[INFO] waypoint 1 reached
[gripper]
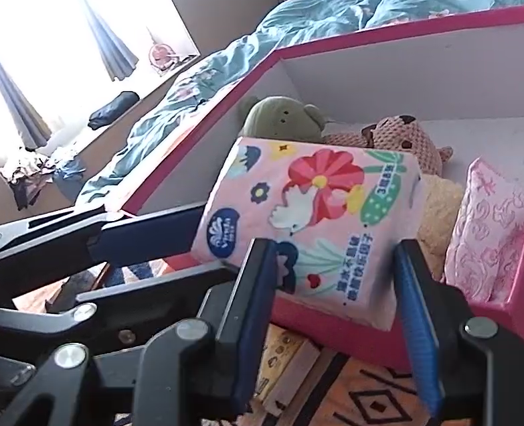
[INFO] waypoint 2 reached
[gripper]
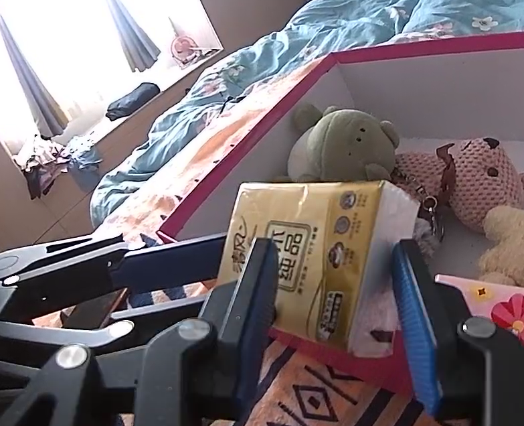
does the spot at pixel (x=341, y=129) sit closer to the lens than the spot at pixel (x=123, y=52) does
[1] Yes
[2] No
1
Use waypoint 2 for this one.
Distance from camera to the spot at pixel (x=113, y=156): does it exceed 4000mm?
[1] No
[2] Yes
1
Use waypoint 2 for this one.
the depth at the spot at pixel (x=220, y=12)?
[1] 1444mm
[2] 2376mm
2
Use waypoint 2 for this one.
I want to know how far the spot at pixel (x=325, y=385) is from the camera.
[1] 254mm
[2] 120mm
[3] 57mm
1
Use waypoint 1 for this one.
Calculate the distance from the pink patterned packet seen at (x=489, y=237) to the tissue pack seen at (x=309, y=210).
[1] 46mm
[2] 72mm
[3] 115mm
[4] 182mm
3
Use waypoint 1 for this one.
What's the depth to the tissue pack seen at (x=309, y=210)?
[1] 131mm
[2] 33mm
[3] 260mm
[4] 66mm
1
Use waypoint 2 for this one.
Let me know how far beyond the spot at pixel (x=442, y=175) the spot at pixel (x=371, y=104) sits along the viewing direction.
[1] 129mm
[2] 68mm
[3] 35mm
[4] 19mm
1
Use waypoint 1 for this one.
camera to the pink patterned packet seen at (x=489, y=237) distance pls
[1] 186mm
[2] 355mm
1
